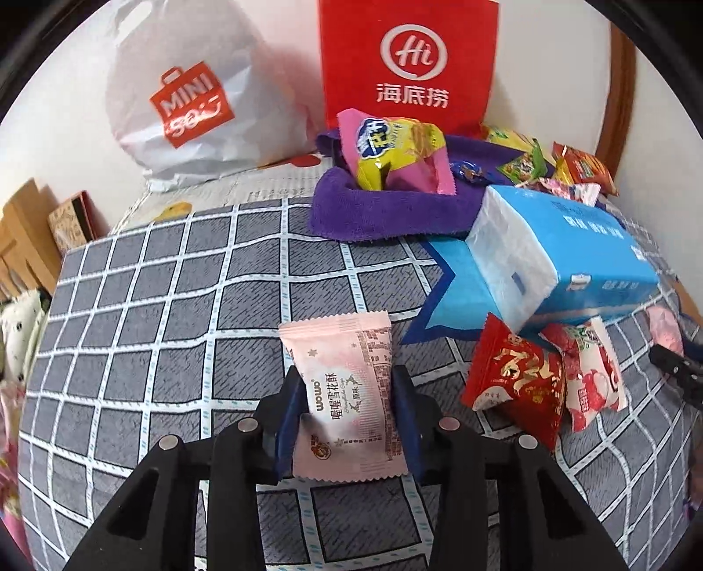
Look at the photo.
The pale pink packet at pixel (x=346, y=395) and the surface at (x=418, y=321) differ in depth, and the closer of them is the pale pink packet at pixel (x=346, y=395).
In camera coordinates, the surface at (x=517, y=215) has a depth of 12.3 centimetres.
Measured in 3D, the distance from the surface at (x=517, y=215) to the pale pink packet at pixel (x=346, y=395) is 13.0 centimetres.
